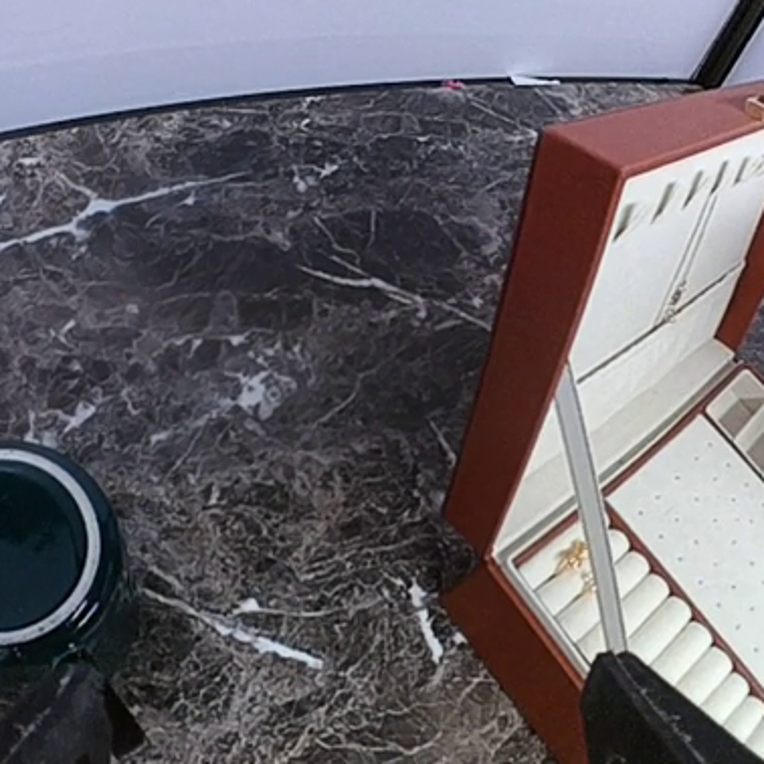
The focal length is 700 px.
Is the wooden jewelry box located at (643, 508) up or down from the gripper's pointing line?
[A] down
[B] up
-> A
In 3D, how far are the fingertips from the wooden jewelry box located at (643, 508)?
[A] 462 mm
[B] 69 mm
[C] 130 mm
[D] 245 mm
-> D
